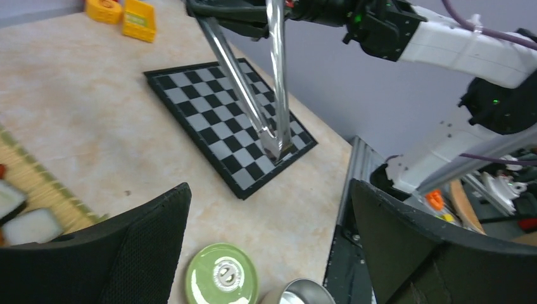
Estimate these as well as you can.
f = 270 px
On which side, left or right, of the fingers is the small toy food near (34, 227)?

Left

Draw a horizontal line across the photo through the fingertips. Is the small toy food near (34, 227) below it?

Yes

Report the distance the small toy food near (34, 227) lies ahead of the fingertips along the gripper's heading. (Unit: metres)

0.046 metres

